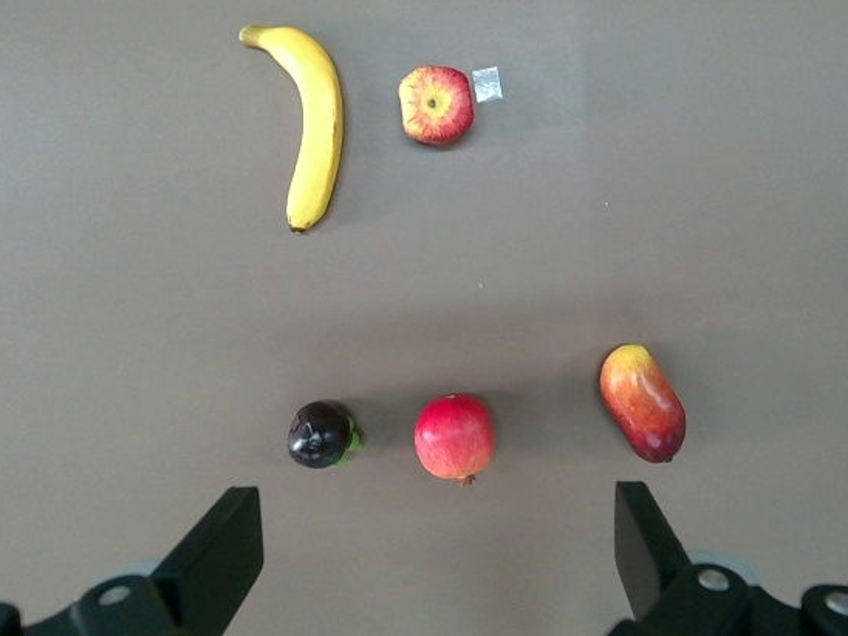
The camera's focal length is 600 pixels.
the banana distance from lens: 53.0 centimetres.
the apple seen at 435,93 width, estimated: 6.1 centimetres.
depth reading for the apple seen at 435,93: 51.0 centimetres.
